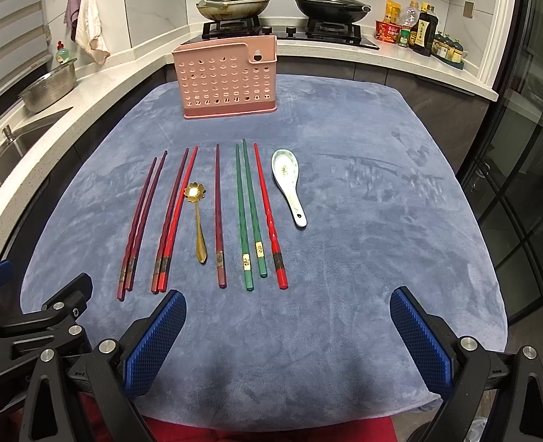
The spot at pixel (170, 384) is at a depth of 18 centimetres.
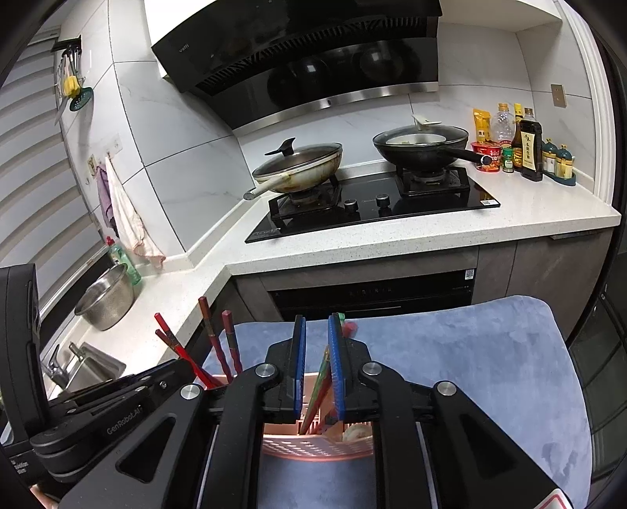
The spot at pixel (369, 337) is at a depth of 40 centimetres.
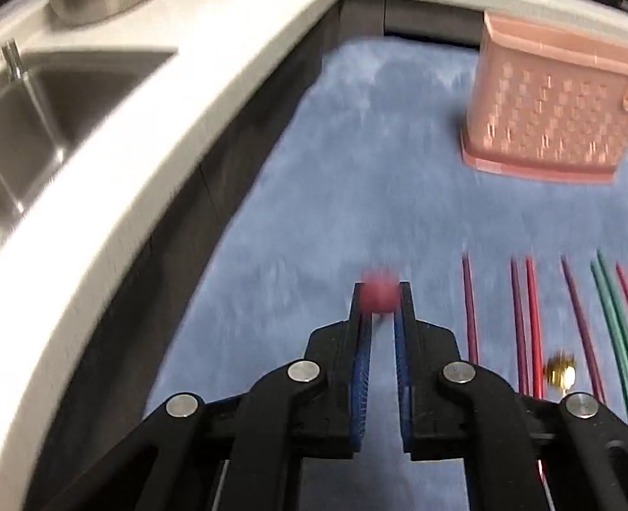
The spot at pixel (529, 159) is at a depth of 35 centimetres.
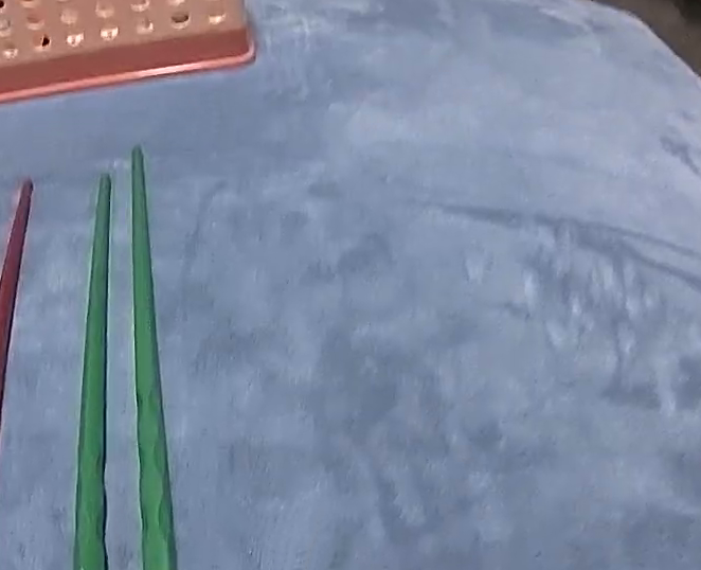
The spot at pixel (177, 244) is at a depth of 23 centimetres.
